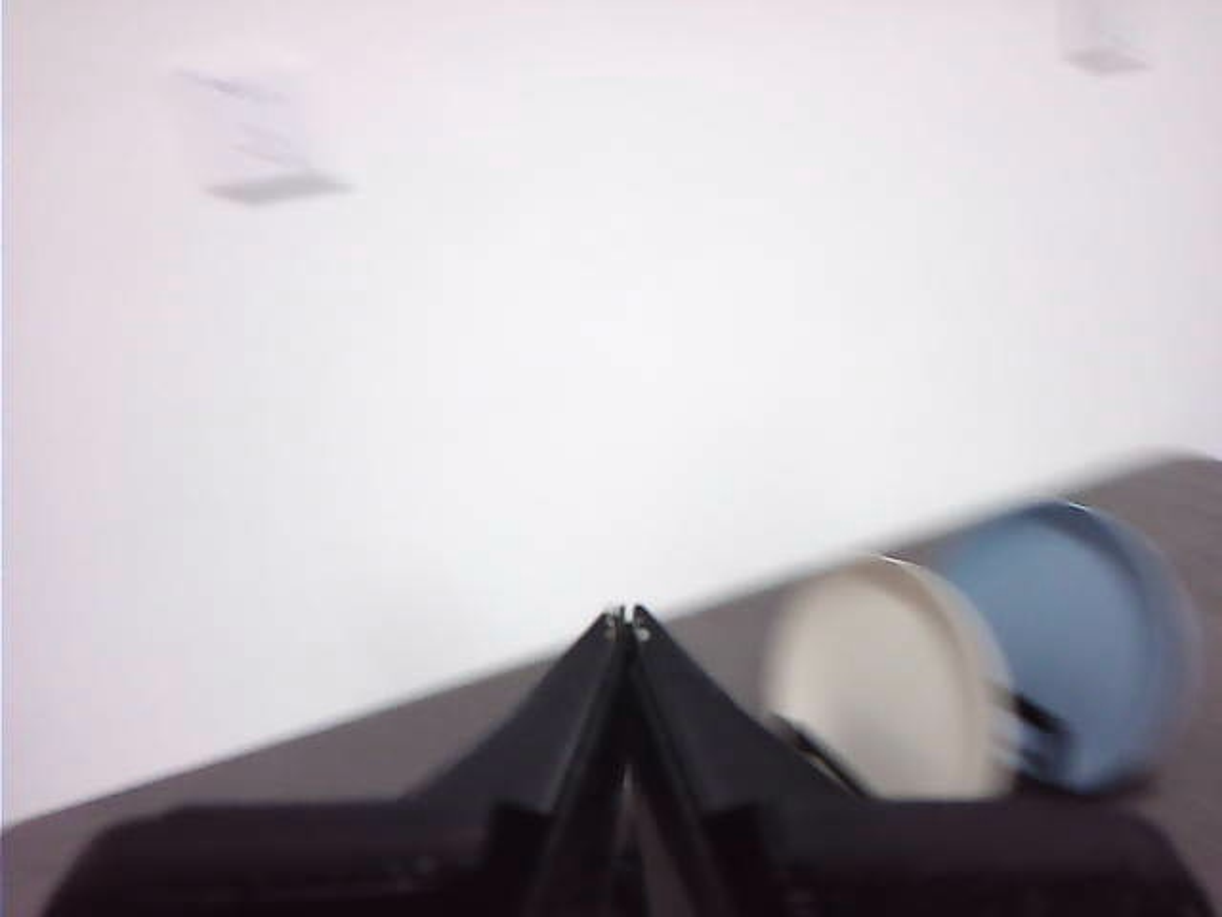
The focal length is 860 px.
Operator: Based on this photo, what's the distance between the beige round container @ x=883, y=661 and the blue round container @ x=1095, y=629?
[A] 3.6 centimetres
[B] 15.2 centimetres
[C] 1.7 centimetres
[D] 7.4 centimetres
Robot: B
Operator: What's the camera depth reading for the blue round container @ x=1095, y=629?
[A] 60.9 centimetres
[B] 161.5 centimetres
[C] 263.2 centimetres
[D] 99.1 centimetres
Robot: A
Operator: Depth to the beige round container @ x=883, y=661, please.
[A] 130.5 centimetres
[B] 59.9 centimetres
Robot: B
